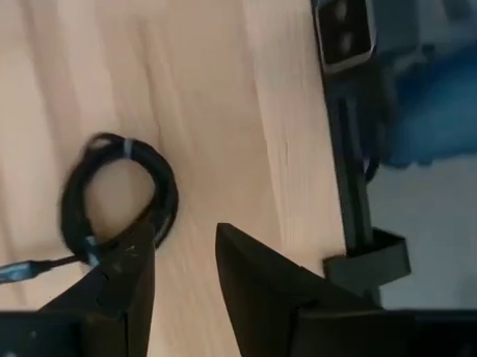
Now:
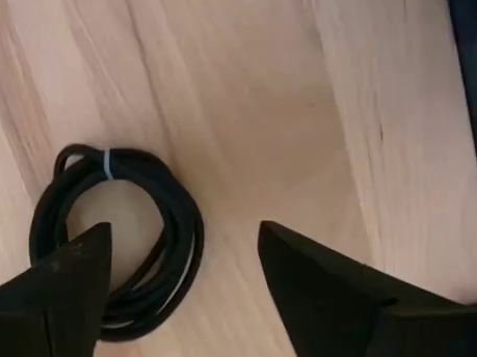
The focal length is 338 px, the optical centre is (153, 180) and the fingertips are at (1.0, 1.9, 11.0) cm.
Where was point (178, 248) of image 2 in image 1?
[162, 212]
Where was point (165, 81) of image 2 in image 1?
[161, 95]
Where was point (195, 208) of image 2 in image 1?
[174, 184]
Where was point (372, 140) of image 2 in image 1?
[281, 148]
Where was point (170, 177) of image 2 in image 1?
[163, 162]
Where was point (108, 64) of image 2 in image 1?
[125, 80]
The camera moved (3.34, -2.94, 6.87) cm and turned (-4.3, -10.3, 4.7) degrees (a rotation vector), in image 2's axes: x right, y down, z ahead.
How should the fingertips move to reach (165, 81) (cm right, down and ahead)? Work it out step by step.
Same point in image 1: (161, 95)
Lens distortion: small
Without the rotation = (161, 95) rotated by (4.3, 10.3, -4.7) degrees = (215, 63)
Disparity in x = 215 - 165 = 50 px
Pixels from centre = 215 - 153 = 62 px
Depth = (focal length × move right - pixels from centre × move ahead) / disparity = (338 × 3.34 - 62 × 6.87) / 50 = (1128.92 - 425.94) / 50 = 702.98 / 50 = 14.1 cm
Right of the camera = (x - centre x) × depth / focal length = (165 - 153) × 14.1 / 338 = 0.5 cm
Down from the camera = (y - centre y) × depth / focal length = (81 - 180) × 14.1 / 338 = -4.1 cm
From the fingertips = (right, down, depth) - fingertips = (0.5, -4.1, 14.1) - (1.0, 1.9, 11.0) = (-0.5, -6.0, 3.1) cm
If I closed now, would that point be between the fingertips? no
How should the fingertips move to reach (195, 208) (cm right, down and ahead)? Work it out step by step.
Same point in image 1: (174, 184)
Lens distortion: small
Without the rotation = (174, 184) rotated by (4.3, 10.3, -4.7) degrees = (236, 154)
Disparity in y = 154 - 208 = -54 px
Pixels from centre = 154 - 180 = -26 px
Depth = (focal length × move down - pixels from centre × move ahead) / disparity = (338 × (-2.94) - (-26) × 6.87) / (-54) = (-993.72 - (-178.62)) / (-54) = -815.1 / (-54) = 15.1 cm
Right of the camera = (x - centre x) × depth / focal length = (195 - 153) × 15.1 / 338 = 1.9 cm
Down from the camera = (y - centre y) × depth / focal length = (208 - 180) × 15.1 / 338 = 1.3 cm
From the fingertips = (right, down, depth) - fingertips = (1.9, 1.3, 15.1) - (1.0, 1.9, 11.0) = (0.9, -0.6, 4.1) cm
If I closed now, would that point be between the fingertips? no
